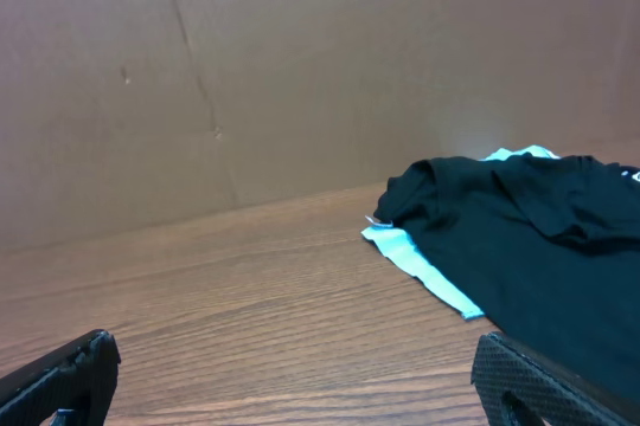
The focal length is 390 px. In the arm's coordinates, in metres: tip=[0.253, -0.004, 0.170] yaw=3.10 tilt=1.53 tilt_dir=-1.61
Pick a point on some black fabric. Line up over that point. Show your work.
Black fabric: pixel (539, 230)
Spot straight below the gripper: below the picture
Error right in the picture ~ 0.212 m
Error up in the picture ~ 0.256 m
Picture right, in the arm's axes = (cos(yaw), sin(yaw)) = (cos(3.10), sin(3.10)) = (-0.999, 0.042)
Picture up, in the arm's axes = (-sin(yaw), cos(yaw)) = (-0.042, -0.999)
Move = error right * picture right + error up * picture up = 0.212 * (-0.999, 0.042) + 0.256 * (-0.042, -0.999) = (-0.223, -0.247) m
Target = tip + move = (0.253, -0.004) + (-0.223, -0.247) = (0.030, -0.251) m
Length of the move = sqrt((-0.223)**2 + (-0.247)**2) = 0.333 m
Lined up already (within 0.02 m)? 0.333 >= 0.02, so no
